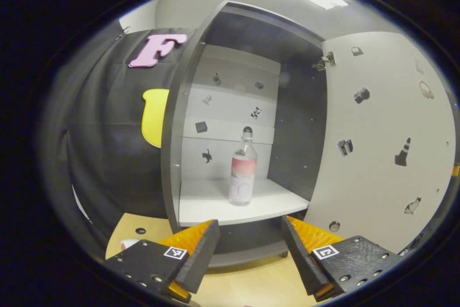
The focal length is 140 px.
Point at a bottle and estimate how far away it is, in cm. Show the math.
Pixel: (244, 158)
Edges: (231, 164), (255, 167)
Apparent size = sqrt((255 - 231)^2 + (167 - 164)^2) = 24 px
Real size ≈ 2.5 cm
Distance from the camera = focal length * real size / apparent size = 140 * 2.5 / 24 = 14.6 cm
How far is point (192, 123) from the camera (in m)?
0.20
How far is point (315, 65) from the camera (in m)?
0.16
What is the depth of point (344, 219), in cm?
11.3
